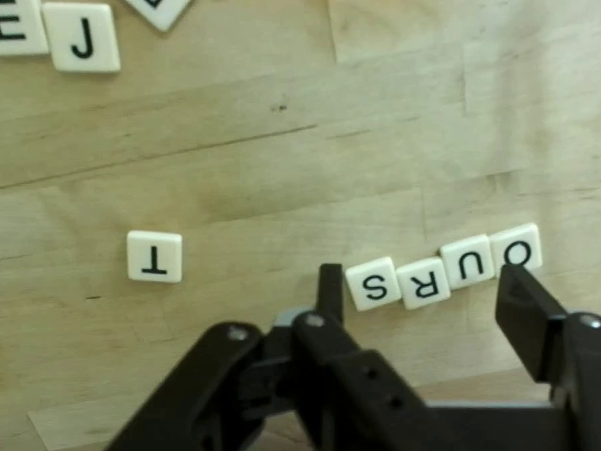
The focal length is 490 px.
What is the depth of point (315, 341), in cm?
11.4
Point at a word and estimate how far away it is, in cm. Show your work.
Pixel: (422, 282)
Opposite edges: (351, 294), (540, 250)
Size in the image = √((540 - 351)² + (294 - 250)²) = 194 px
Actual size ≈ 7.5 cm
Distance from the camera = focal length × actual size / size in the image = 490 × 7.5 / 194 = 18.9 cm
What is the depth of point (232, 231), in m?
0.18
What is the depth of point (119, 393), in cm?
20.7
